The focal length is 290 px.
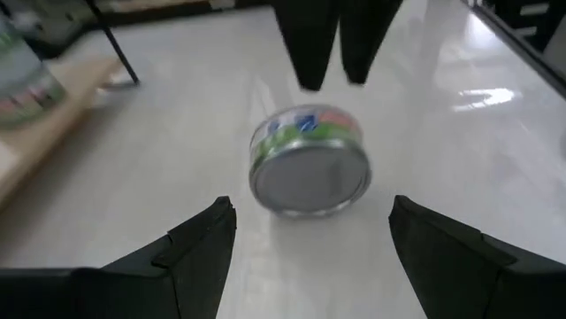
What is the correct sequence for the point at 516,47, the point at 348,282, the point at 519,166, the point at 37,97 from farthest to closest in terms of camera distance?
the point at 516,47 → the point at 37,97 → the point at 519,166 → the point at 348,282

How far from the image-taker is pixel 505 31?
39.3 centimetres

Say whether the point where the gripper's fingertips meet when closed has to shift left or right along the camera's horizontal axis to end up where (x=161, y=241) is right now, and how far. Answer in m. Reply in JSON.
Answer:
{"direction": "left", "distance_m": 0.041}

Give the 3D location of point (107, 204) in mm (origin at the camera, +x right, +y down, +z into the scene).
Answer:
(-174, 41, 277)

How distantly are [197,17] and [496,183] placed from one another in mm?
599

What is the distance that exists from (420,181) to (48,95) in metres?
0.39

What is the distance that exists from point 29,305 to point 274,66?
410mm

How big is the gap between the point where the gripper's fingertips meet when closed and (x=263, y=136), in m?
0.09

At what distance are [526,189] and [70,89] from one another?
487mm

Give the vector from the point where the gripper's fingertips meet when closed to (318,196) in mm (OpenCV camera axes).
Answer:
(14, 5, 98)

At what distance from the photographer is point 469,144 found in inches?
10.60

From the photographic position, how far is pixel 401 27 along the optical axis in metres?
0.45

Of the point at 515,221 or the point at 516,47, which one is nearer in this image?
the point at 515,221

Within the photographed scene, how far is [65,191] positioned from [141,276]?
322 millimetres

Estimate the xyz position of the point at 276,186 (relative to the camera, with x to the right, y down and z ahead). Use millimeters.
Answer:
(-6, 16, 195)

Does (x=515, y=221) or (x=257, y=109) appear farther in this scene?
(x=257, y=109)

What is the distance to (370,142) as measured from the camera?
0.945ft

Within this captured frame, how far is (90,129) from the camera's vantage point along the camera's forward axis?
366 millimetres

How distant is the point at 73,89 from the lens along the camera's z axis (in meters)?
0.34

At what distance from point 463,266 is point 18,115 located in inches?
15.69

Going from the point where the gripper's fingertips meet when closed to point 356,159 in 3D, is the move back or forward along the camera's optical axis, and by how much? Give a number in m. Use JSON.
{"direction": "forward", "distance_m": 0.072}

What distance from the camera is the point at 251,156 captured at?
193 millimetres

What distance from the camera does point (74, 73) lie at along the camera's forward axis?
1.223 feet

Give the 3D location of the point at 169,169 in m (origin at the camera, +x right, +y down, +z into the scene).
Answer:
(-0.122, 0.008, 0.299)

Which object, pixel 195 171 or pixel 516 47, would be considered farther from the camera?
pixel 516 47

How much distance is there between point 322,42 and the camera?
0.460 feet

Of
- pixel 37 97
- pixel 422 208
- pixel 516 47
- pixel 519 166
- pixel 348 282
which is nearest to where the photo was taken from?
pixel 422 208
